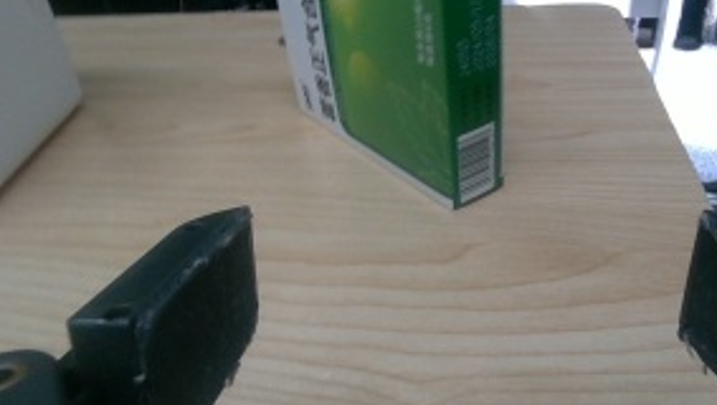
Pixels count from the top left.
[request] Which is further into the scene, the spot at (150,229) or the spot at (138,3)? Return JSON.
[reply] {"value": "spot at (138,3)"}
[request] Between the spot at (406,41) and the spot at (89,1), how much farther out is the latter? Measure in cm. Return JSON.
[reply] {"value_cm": 154.4}
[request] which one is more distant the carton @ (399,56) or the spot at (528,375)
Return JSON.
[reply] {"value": "carton @ (399,56)"}
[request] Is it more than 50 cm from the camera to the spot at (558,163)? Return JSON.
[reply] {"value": false}
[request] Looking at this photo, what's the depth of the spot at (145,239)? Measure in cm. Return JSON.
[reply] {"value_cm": 23.6}
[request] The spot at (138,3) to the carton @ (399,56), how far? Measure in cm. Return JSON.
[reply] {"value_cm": 175.3}
